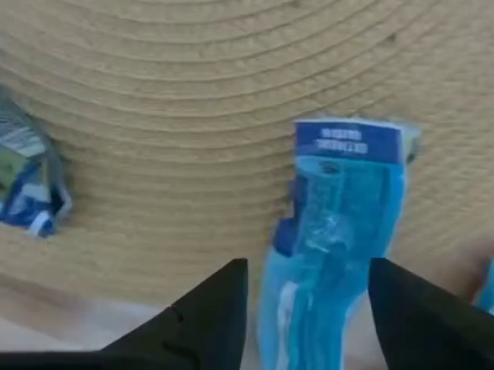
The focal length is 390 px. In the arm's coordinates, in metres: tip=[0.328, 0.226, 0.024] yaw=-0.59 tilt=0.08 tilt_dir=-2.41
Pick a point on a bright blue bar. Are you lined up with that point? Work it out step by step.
Bright blue bar: pixel (329, 271)
Where the gripper would land: (308, 249)
Error right in the image ≈ 0.007 m
Error up in the image ≈ -0.007 m
Image right, in the arm's axes = (cos(yaw), sin(yaw)) = (cos(-0.59), sin(-0.59)) = (0.831, -0.556)
Image up, in the arm's axes = (-sin(yaw), cos(yaw)) = (0.556, 0.831)
Move = error right * image right + error up * image up = 0.007 * (0.831, -0.556) + (-0.007) * (0.556, 0.831) = (0.002, -0.010) m
Target = tip + move = (0.328, 0.226) + (0.002, -0.010) = (0.330, 0.216) m
Distance to move = sqrt(0.002^2 + (-0.010)^2) = 0.010 m
Lined up (within 0.02 m)? 0.010 < 0.02, so yes
